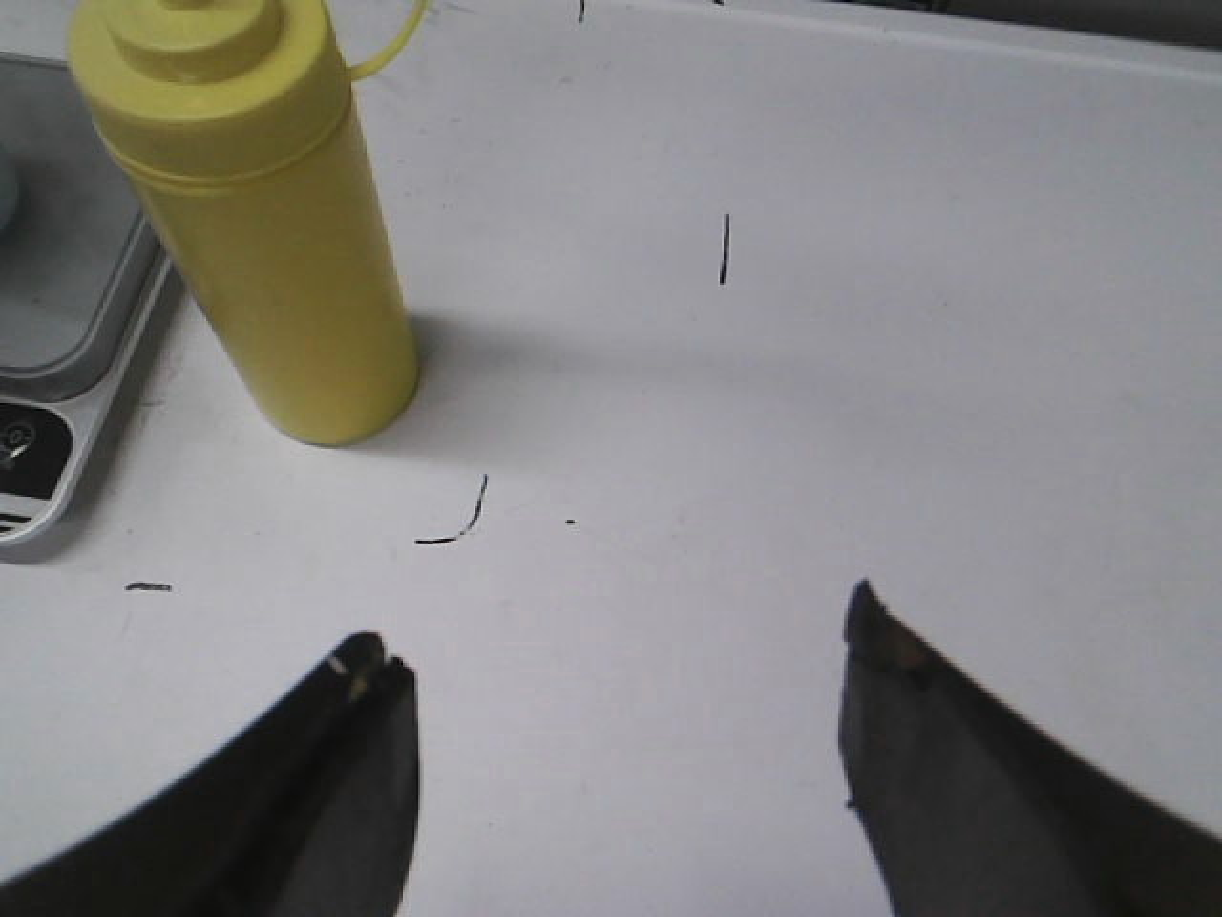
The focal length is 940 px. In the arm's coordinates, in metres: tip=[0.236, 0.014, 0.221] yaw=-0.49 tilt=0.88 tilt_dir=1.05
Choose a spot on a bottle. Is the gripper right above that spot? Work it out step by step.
Bottle: at (218, 100)
Spot straight below the gripper: (608, 867)
Gap right in the image ~ -0.089 m
Gap up in the image ~ 0.146 m
Image right, in the arm's axes = (cos(yaw), sin(yaw)) = (cos(-0.49), sin(-0.49)) = (0.882, -0.471)
Image up, in the arm's axes = (-sin(yaw), cos(yaw)) = (0.471, 0.882)
Move = gap right * image right + gap up * image up = -0.089 * (0.882, -0.471) + 0.146 * (0.471, 0.882) = (-0.010, 0.171) m
Target = tip + move = (0.236, 0.014) + (-0.010, 0.171) = (0.226, 0.185) m
Length of the move = sqrt((-0.010)**2 + 0.171**2) = 0.171 m
Lined up (within 0.02 m)? 0.171 >= 0.02, so no
